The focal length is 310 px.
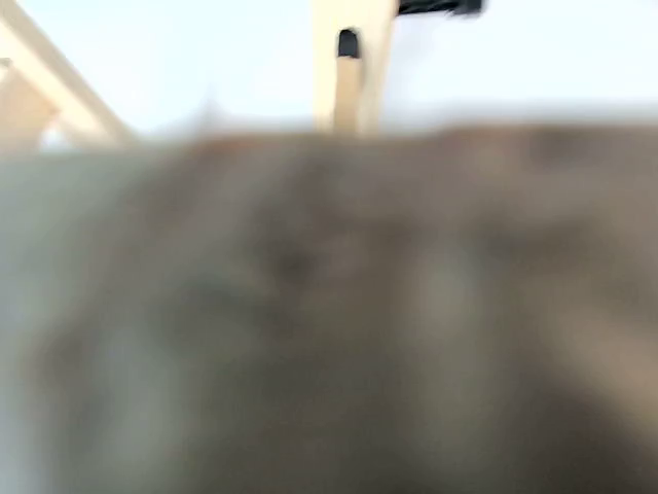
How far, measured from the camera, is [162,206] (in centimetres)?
6.6

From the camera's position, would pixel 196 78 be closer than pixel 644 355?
No

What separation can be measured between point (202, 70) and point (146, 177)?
33.5cm

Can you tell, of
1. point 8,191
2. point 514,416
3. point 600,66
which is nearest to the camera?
point 514,416

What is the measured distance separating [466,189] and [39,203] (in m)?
0.086

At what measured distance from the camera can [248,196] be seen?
67 mm

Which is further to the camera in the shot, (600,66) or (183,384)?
(600,66)

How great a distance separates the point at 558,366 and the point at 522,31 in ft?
1.293

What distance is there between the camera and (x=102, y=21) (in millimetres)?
356

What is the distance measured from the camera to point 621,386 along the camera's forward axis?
0.148ft

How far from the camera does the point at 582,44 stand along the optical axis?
0.299 m

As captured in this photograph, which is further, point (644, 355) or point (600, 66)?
point (600, 66)

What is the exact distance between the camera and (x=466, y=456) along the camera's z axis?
42mm

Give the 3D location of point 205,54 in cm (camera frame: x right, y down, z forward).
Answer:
(-14.2, -22.7, 33.4)

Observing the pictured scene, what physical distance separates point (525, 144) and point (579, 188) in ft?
0.052

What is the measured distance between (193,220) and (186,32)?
0.398m

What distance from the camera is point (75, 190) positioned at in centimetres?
6.4

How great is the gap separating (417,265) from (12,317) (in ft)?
0.222

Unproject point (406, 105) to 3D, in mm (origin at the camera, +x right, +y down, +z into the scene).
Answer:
(64, -150, 291)

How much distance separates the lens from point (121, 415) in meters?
0.045

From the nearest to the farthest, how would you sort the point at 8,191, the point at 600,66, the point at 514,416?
the point at 514,416
the point at 8,191
the point at 600,66

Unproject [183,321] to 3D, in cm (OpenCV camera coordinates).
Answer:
(-2.5, 0.9, 5.1)

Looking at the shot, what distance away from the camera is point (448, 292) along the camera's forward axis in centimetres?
5.0
